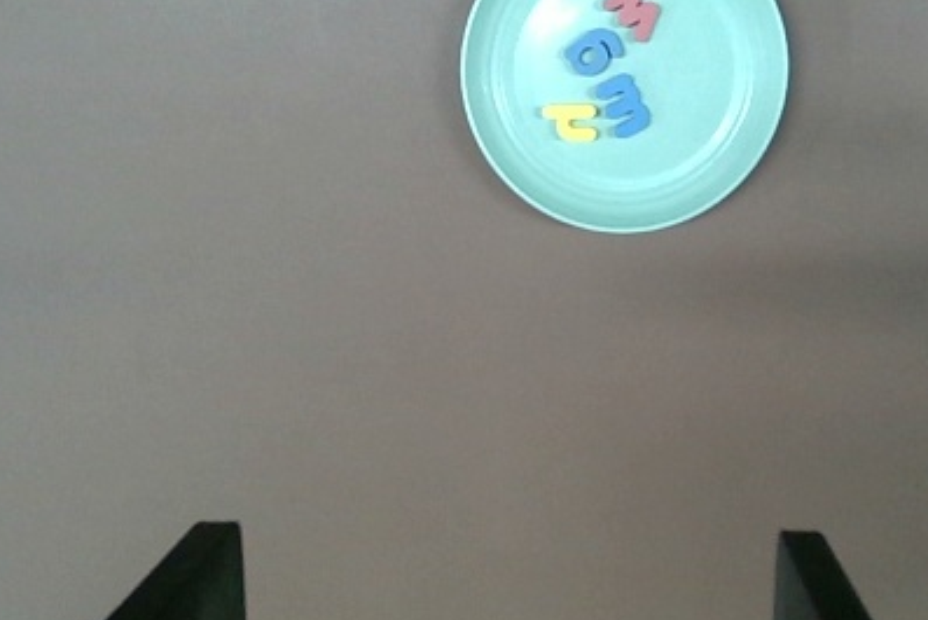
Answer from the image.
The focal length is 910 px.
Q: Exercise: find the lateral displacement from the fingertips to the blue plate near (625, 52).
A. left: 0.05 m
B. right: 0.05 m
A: B
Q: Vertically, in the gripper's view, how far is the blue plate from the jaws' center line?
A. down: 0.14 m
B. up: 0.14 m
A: B
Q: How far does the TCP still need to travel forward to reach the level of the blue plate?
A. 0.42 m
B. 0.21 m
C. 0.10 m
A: A
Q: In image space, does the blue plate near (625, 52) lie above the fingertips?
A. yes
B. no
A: A
